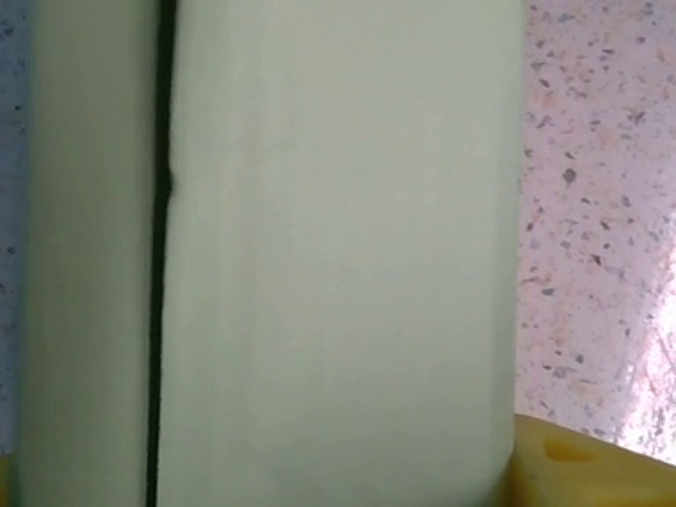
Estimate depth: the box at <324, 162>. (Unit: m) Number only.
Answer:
0.065
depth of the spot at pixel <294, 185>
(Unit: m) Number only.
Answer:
0.064
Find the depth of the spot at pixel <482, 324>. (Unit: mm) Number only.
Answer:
70
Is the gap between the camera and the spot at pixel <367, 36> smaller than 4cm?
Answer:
No.
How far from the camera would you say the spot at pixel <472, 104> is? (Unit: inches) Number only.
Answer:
2.7
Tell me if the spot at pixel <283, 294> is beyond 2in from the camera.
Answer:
Yes.
